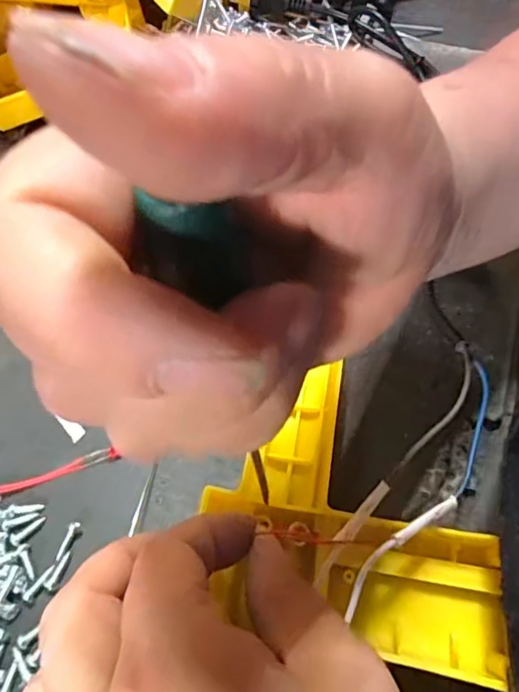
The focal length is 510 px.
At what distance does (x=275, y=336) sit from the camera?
8.8 cm

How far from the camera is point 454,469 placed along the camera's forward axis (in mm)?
228

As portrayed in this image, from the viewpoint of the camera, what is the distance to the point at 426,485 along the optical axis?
0.749 ft

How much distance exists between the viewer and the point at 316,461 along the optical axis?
0.216 m

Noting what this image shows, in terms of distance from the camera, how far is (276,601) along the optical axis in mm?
170

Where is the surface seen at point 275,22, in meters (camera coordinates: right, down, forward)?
(0.013, -0.250, 0.350)

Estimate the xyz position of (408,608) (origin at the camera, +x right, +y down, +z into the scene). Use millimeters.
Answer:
(56, 91, 209)

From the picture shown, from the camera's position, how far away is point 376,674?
0.143 meters

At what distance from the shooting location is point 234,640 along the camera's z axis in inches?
5.42

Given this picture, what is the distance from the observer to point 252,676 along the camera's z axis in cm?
13.1

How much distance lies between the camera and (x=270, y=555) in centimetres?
18.9
